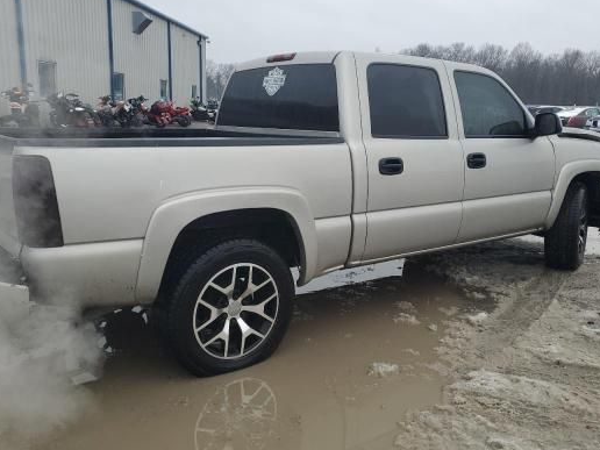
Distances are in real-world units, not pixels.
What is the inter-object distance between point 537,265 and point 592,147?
1.19 m

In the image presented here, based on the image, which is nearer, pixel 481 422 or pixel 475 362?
pixel 481 422

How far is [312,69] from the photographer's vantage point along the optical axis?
3.46 metres

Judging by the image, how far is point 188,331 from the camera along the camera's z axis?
107 inches

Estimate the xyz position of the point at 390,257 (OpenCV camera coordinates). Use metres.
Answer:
(0.60, 0.22, 3.57)

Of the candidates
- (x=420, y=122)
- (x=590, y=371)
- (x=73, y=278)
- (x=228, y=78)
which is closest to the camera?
(x=73, y=278)

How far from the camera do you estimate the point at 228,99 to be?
425 centimetres

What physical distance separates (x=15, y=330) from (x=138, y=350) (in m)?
0.88

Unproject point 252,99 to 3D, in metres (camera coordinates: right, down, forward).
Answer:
(-0.35, -0.94, 3.98)

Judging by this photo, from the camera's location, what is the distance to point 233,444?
2341mm

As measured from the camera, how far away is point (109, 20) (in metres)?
16.8

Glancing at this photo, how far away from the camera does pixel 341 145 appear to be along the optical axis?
3.14 meters

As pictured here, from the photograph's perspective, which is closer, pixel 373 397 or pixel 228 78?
pixel 373 397

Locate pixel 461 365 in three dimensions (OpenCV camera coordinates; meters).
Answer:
(0.93, 0.82, 3.11)

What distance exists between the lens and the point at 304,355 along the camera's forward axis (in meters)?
3.24

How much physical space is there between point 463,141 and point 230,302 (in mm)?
2070

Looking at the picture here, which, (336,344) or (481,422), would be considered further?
(336,344)

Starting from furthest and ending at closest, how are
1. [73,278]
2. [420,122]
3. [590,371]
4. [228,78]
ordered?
[228,78] → [420,122] → [590,371] → [73,278]

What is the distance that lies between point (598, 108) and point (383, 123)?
81.4 feet

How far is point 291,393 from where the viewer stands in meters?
2.79

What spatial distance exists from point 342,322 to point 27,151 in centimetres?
234

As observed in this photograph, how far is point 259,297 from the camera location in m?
3.00

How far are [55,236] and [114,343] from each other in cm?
125
